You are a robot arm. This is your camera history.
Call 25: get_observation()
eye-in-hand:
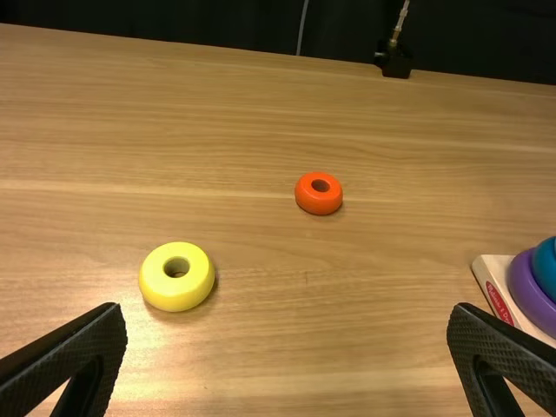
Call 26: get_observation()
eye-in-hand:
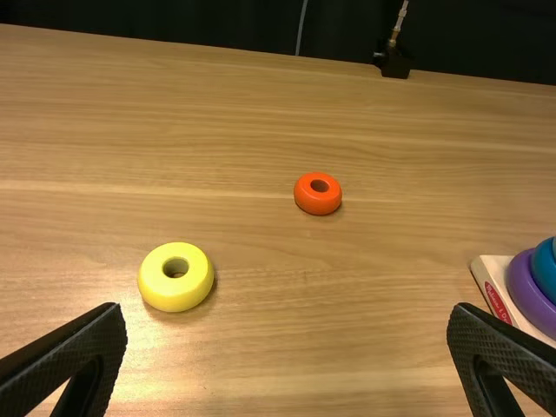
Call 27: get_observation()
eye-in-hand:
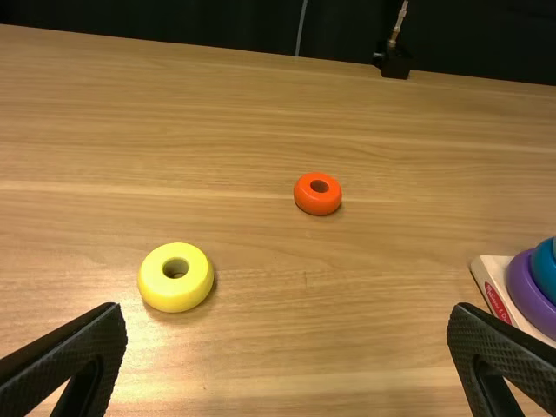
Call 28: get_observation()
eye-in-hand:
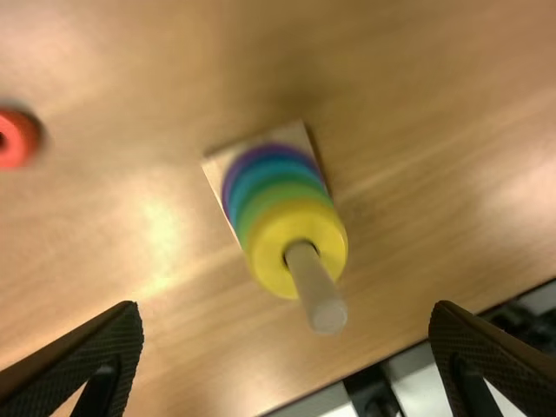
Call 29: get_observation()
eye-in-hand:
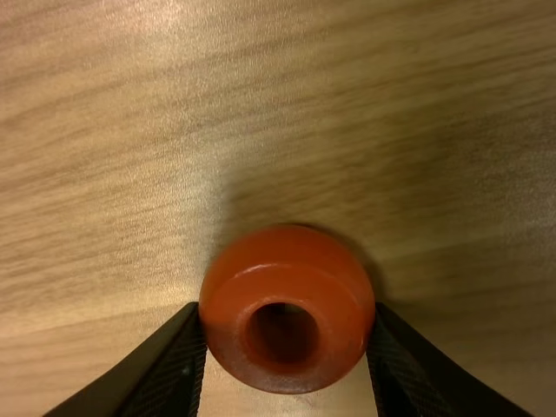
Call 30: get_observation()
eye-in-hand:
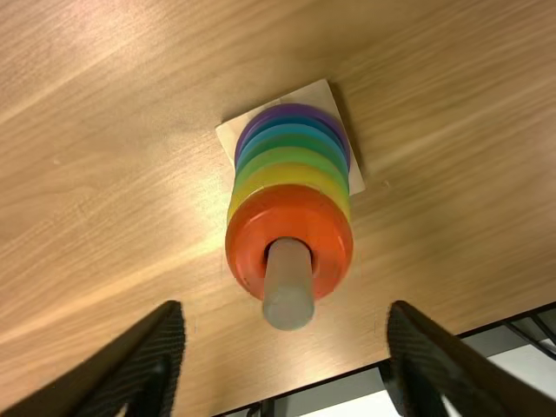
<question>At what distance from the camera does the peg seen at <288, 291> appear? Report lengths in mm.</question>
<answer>roughly 87 mm</answer>
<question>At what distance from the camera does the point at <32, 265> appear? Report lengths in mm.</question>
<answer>roughly 305 mm</answer>
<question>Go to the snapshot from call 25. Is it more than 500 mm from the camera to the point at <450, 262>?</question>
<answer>no</answer>
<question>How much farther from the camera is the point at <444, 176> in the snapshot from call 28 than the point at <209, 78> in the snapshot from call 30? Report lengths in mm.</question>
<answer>65 mm</answer>
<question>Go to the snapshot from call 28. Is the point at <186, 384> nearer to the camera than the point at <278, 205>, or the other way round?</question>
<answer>the point at <278, 205></answer>
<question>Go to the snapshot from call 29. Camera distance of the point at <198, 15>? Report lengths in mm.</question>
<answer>roughly 75 mm</answer>
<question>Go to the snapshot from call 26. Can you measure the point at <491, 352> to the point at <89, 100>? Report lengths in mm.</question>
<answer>roughly 440 mm</answer>
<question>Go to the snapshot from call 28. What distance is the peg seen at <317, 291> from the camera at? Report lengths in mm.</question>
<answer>roughly 117 mm</answer>
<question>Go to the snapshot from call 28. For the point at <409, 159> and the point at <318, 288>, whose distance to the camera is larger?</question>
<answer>the point at <409, 159></answer>
